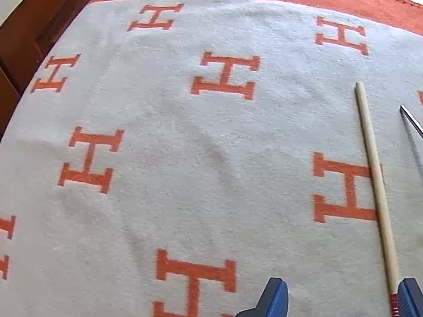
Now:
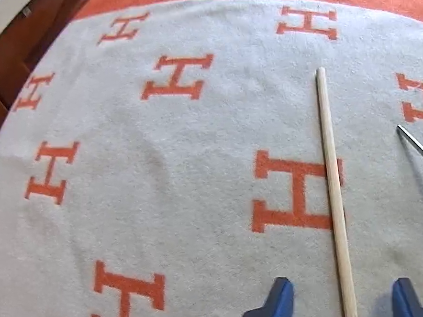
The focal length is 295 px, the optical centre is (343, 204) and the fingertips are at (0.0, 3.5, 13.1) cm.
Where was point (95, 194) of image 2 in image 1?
[151, 184]
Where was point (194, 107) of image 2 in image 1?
[249, 107]
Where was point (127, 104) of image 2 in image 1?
[177, 97]
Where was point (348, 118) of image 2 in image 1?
[384, 129]
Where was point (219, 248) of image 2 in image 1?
[287, 236]
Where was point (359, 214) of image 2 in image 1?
[397, 209]
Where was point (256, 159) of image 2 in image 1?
[314, 160]
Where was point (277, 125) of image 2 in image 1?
[328, 131]
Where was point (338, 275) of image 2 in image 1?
[384, 257]
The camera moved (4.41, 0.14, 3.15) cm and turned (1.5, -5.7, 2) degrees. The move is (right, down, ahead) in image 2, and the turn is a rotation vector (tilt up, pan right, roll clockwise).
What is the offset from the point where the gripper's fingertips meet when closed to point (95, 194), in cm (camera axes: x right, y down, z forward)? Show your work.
Match in image 1: (151, 184)
Lens distortion: too large to triangulate
Depth ≈ 12.3 cm
Right of the camera ≈ -14.1 cm
Down from the camera ≈ -0.6 cm
Offset = (right, down, depth) − fingertips = (-14.1, -0.6, 12.3) − (0.0, 3.5, 13.1) = (-14.1, -4.1, -0.8) cm
Would the fingertips close on that exact spot? no
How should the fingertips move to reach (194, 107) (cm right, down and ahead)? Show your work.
Match in image 1: (249, 107)
Lens distortion: too large to triangulate
Depth ≈ 15.4 cm
Right of the camera ≈ -9.0 cm
Down from the camera ≈ -5.8 cm
Offset = (right, down, depth) − fingertips = (-9.0, -5.8, 15.4) − (0.0, 3.5, 13.1) = (-9.0, -9.3, 2.3) cm
Would the fingertips close on that exact spot? no
